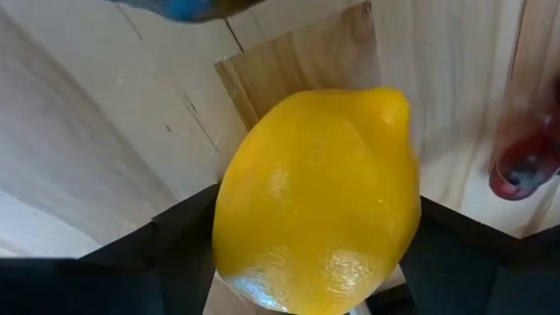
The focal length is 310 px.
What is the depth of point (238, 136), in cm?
9.6
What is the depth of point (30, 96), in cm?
7.5
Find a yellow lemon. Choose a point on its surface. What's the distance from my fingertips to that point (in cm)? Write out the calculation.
Where the fingertips would meet: pixel (311, 198), depth ~ 11.0 cm
Yellow lemon: pixel (317, 217), depth ~ 6.8 cm
Ahead = object depth - fingertip depth = 6.8 - 11.0 = -4.2 cm
Right of the fingertips ~ -0.2 cm
Down from the fingertips ~ -0.3 cm
Straight-line distance = sqrt(ahead**2 + right**2 + down**2) = sqrt((-4.2)**2 + (-0.2)**2 + (-0.3)**2) = 4.2 cm
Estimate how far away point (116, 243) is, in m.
0.064
